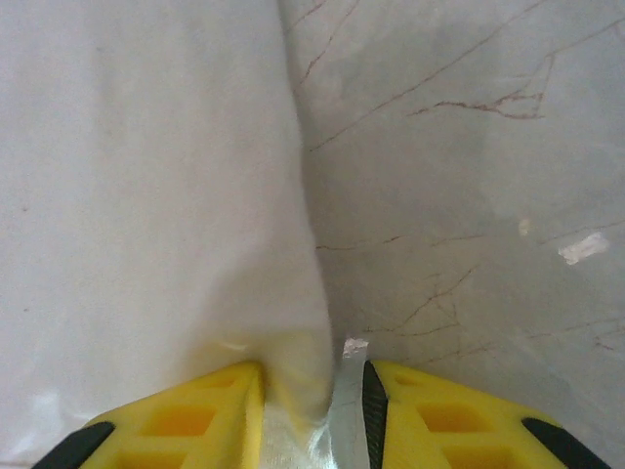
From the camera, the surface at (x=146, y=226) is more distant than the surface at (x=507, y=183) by 2.1 cm.
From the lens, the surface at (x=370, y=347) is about 8.9 cm away.
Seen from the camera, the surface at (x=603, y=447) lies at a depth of 8.4 cm.
